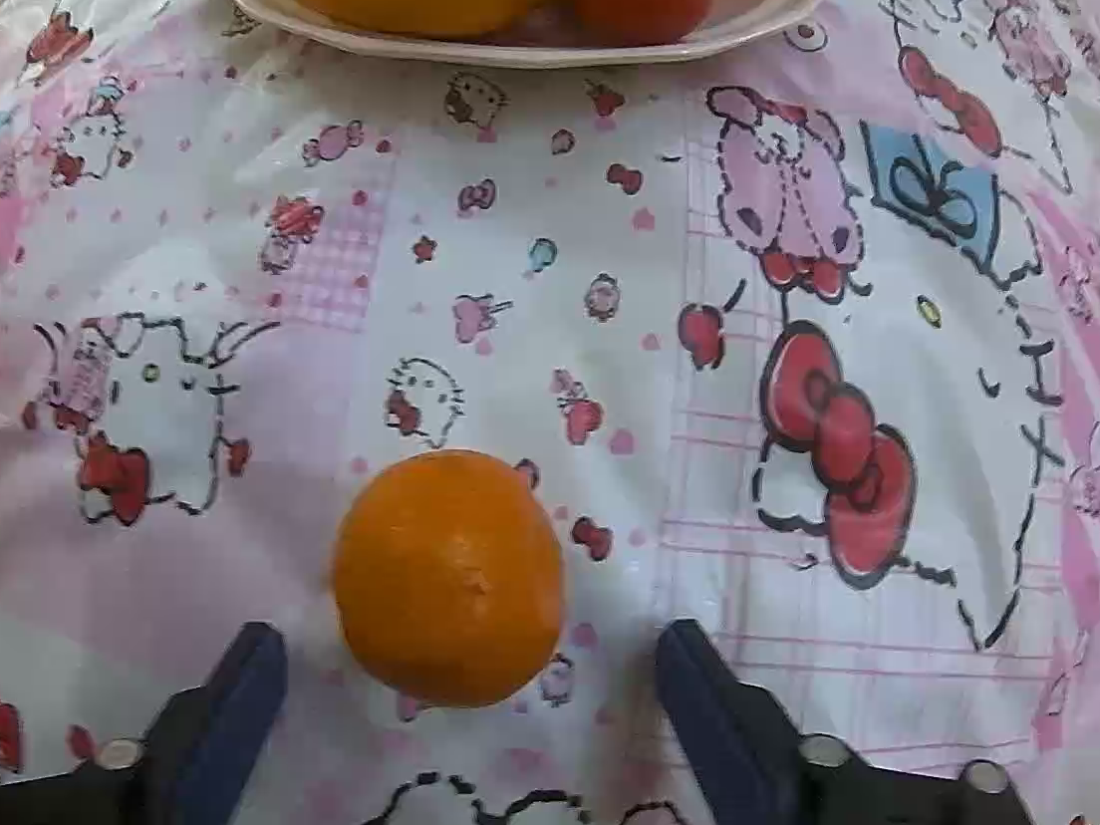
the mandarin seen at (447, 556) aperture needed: 1.5 in
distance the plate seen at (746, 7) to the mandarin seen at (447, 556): 6.4 in
